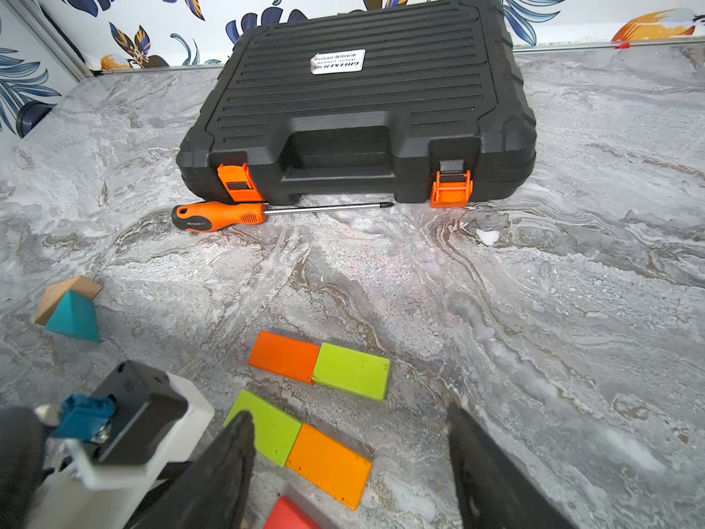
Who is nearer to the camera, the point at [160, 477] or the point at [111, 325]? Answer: The point at [160, 477]
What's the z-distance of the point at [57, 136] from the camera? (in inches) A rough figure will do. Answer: ~21 inches
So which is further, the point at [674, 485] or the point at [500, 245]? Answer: The point at [500, 245]
